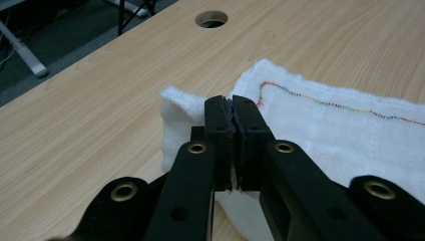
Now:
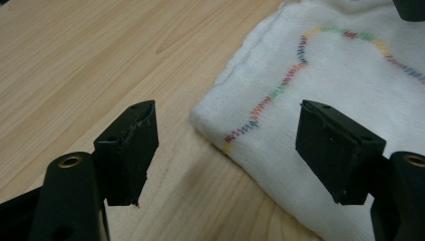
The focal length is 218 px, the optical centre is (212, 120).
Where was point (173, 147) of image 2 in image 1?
hidden
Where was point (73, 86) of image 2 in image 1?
[145, 119]
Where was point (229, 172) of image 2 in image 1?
hidden
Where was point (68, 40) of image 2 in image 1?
[138, 85]
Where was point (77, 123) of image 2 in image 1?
[151, 144]
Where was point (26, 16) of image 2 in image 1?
[103, 67]
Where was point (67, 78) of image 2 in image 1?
[140, 113]
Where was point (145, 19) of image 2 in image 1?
[195, 74]
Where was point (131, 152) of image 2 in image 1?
on the gripper
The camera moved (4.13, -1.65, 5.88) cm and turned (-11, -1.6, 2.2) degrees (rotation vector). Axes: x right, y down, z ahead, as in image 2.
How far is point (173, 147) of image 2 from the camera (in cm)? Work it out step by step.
Same point in image 1: hidden, so can't triangulate
Estimated depth: about 13.4 cm
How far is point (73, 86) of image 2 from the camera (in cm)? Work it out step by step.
Same point in image 1: (145, 119)
Lens distortion: small
Without the rotation = (145, 119) rotated by (11, 1.6, -2.2) degrees = (150, 79)
Shift in x = 150 - 73 = 77 px
Pixels from centre = 150 - 212 = -62 px
Depth = (focal length * move right - pixels from centre * move ahead) / shift = (218 * 4.13 - (-62) * 5.88) / 77 = (900.34 - (-364.56)) / 77 = 1264.9 / 77 = 16.4 cm
